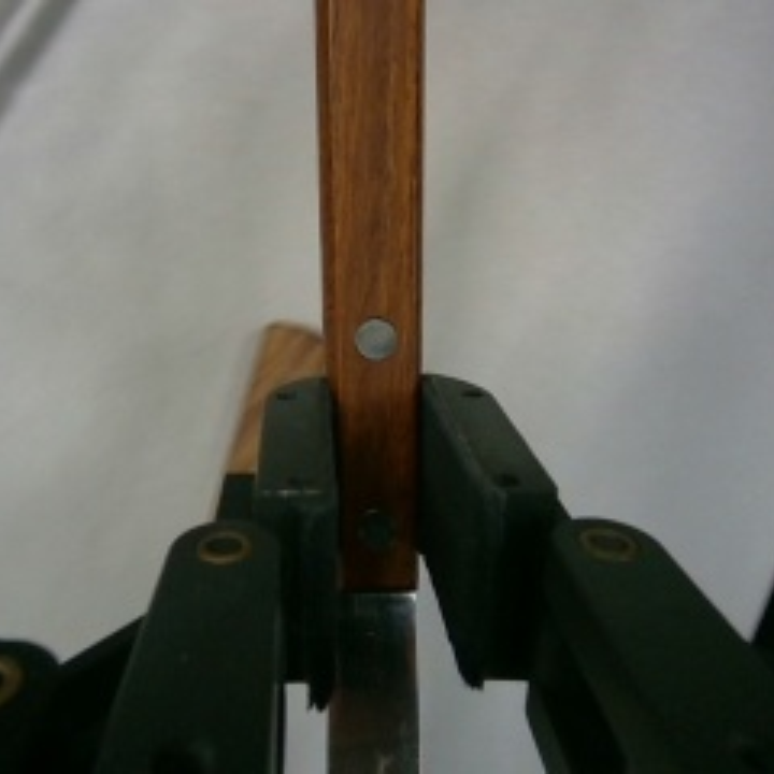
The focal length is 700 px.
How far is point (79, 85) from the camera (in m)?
0.176
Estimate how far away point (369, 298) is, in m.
0.086
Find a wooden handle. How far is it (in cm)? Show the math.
Location: (375, 149)
Opposite edges: (324, 295), (417, 295)
Size in pixels = 417 - 324 = 93 px
Actual size ≈ 1.1 cm
Depth = focal length * actual size / size in pixels = 700 * 1.1 / 93 = 8.3 cm
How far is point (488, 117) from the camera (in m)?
0.179
